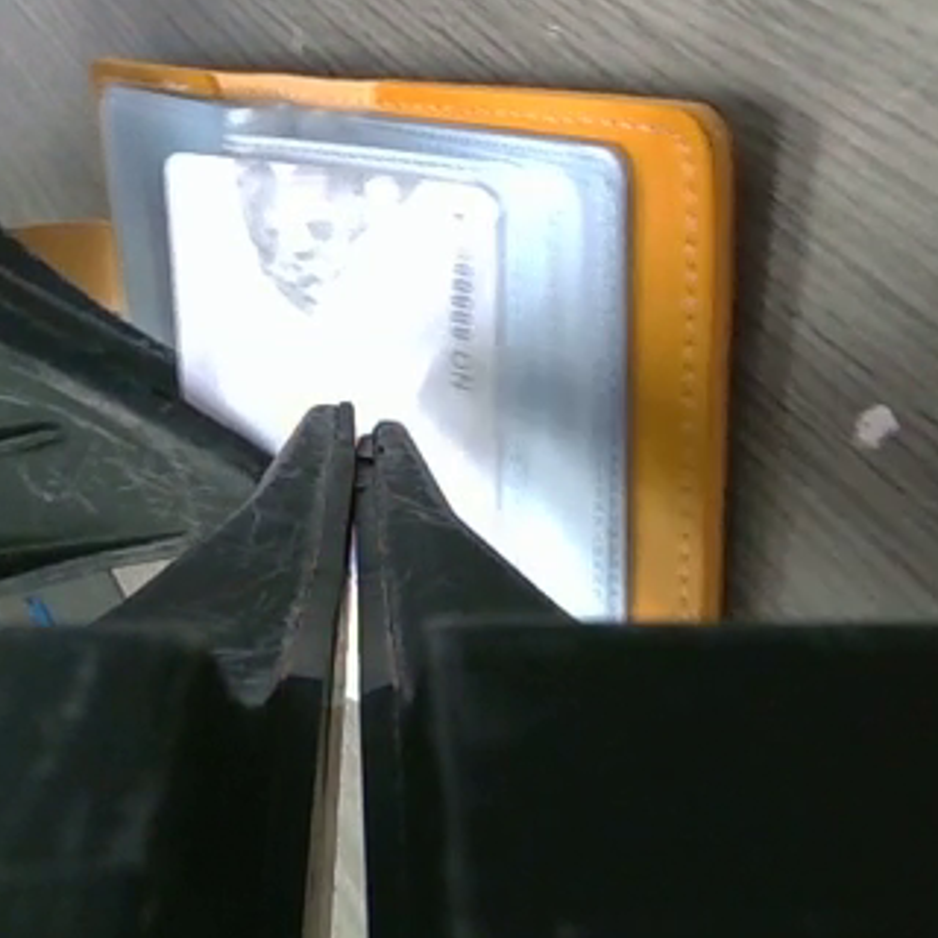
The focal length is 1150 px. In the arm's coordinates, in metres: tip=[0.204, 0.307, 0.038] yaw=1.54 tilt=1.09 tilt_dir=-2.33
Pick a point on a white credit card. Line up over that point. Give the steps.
White credit card: at (326, 282)
Spot straight below the gripper: (506, 399)
Offset right in the picture: about -0.016 m
Offset up in the picture: about 0.017 m
Picture right, in the arm's axes = (cos(yaw), sin(yaw)) = (cos(1.54), sin(1.54)) = (0.031, 1.000)
Picture up, in the arm's axes = (-sin(yaw), cos(yaw)) = (-1.000, 0.031)
Move = offset right * picture right + offset up * picture up = -0.016 * (0.031, 1.000) + 0.017 * (-1.000, 0.031) = (-0.017, -0.015) m
New position = tip + move = (0.204, 0.307) + (-0.017, -0.015) = (0.187, 0.292) m
Length of the move = sqrt((-0.017)^2 + (-0.015)^2) = 0.023 m
Already lined up (within 0.02 m)? 0.023 >= 0.02, so no
